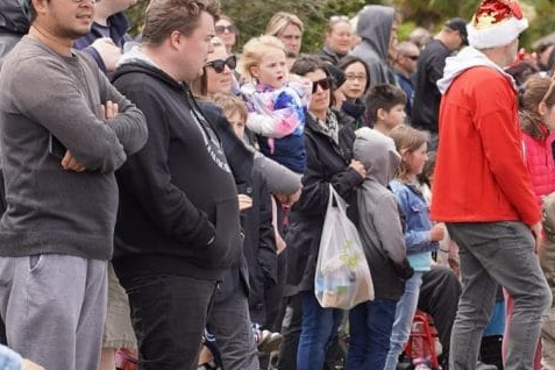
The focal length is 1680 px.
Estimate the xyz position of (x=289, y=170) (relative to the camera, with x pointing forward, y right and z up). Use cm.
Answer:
(859, 6, 7)

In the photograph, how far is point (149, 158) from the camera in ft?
21.1

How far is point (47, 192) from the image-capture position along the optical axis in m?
6.00

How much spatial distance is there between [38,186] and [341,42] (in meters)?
6.44

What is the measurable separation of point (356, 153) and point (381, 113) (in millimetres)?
832

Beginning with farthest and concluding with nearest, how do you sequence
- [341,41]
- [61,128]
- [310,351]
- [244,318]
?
[341,41] > [310,351] > [244,318] > [61,128]

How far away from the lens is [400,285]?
9.27 metres

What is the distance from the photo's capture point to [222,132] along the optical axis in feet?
25.6

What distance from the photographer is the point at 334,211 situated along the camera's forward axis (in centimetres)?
910

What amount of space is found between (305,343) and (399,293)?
1.95 ft

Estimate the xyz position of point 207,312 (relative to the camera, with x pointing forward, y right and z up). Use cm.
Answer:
(684, -28, -52)

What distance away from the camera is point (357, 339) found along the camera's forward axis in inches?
366

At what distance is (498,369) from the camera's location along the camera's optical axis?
10919 millimetres

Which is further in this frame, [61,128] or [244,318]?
[244,318]

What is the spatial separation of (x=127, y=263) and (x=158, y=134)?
1.69 feet

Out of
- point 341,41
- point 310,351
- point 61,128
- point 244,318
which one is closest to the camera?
point 61,128

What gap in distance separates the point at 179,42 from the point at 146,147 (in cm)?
49

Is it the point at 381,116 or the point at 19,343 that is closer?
the point at 19,343

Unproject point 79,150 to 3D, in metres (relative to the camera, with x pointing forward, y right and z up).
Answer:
(5.88, -0.69, 0.12)

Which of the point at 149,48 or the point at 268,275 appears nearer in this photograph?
the point at 149,48

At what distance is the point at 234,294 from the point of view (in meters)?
7.55

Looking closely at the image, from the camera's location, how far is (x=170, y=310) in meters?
6.46

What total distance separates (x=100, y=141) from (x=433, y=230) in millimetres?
4020
